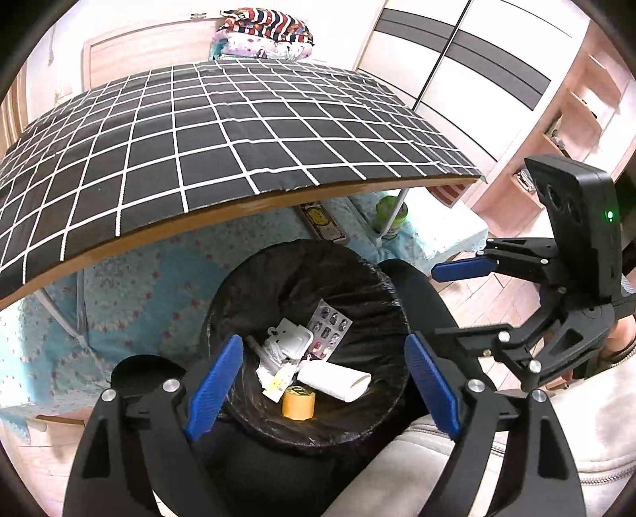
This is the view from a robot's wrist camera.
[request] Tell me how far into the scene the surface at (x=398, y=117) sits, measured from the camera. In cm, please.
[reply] Around 35.8 cm.
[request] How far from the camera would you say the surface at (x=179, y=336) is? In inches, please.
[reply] Around 13.1 in.
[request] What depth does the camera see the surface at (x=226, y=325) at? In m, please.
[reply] Around 0.238 m.
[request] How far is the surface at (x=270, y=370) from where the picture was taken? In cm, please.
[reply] Around 33.5 cm.
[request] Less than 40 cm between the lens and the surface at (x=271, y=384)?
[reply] Yes.
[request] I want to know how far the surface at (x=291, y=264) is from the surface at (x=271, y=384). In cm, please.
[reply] Around 17.8 cm.
